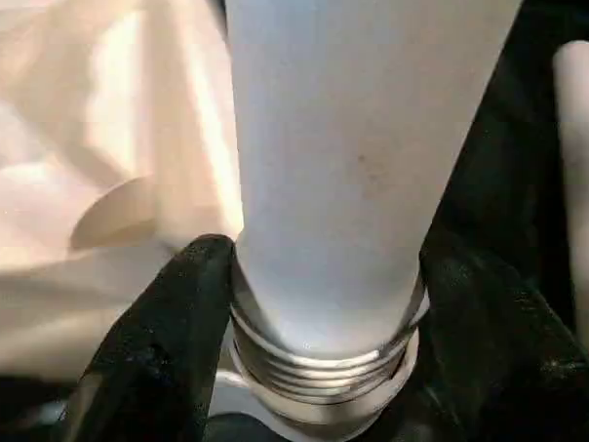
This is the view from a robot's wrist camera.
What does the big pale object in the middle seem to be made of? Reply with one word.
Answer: Plastic
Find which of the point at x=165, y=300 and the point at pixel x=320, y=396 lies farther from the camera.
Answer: point at pixel x=320, y=396
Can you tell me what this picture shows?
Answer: A close-up view of a pale, smooth tube-like object between two dark gripper fingers, meeting a ringed, round-edged piece at its lower end.
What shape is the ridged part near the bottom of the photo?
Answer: It is round, with several curved rings stacked together.
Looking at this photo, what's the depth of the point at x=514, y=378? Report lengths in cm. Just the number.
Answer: 6.3
